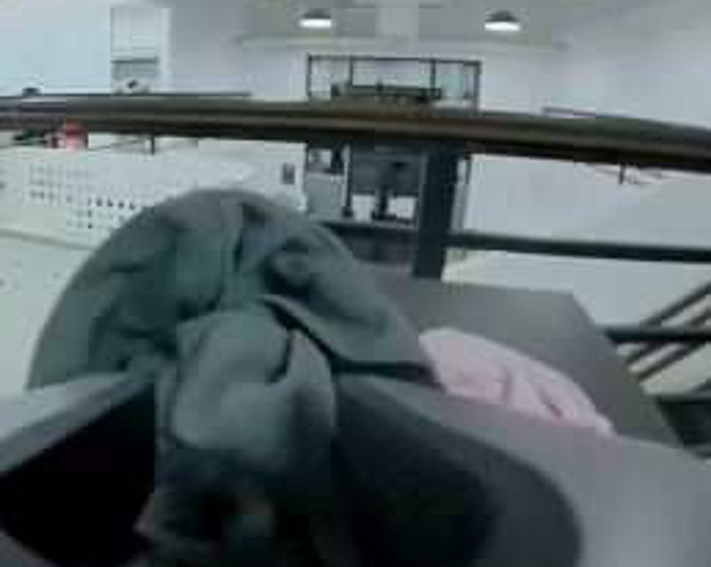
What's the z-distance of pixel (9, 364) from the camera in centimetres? 23.7cm
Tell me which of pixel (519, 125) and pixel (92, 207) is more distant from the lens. pixel (519, 125)
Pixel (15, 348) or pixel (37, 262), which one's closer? pixel (37, 262)
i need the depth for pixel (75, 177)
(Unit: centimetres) 41.2cm
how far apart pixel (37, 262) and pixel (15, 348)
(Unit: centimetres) 8.5cm
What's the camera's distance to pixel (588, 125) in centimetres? 67.9cm
